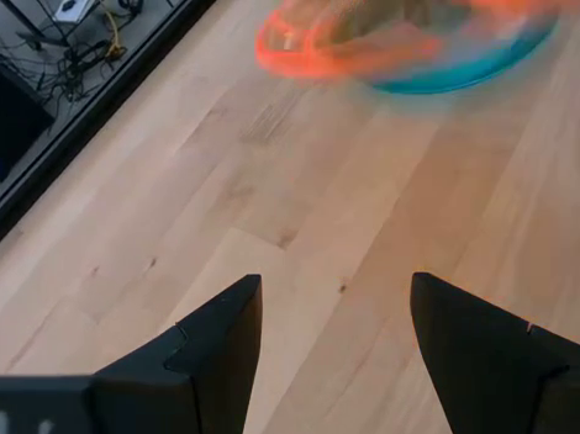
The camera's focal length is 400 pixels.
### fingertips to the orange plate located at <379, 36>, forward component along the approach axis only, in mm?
260 millimeters

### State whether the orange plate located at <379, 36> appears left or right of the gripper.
right

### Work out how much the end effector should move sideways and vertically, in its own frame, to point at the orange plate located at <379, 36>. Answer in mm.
right: 56 millimeters, then up: 90 millimeters

